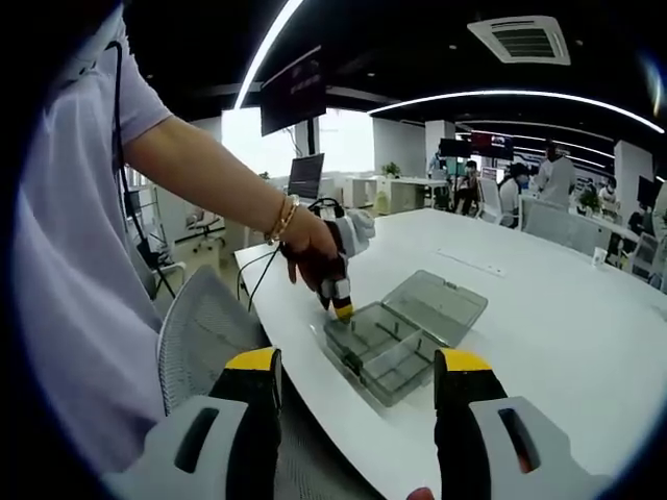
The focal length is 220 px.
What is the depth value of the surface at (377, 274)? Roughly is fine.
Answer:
593 mm
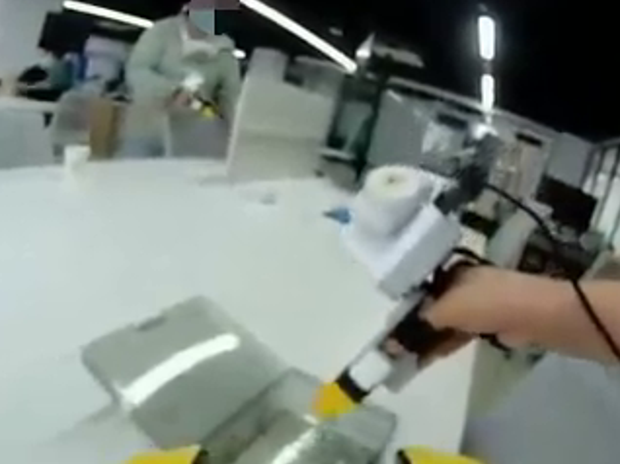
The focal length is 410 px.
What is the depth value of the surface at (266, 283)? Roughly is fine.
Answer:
680 mm
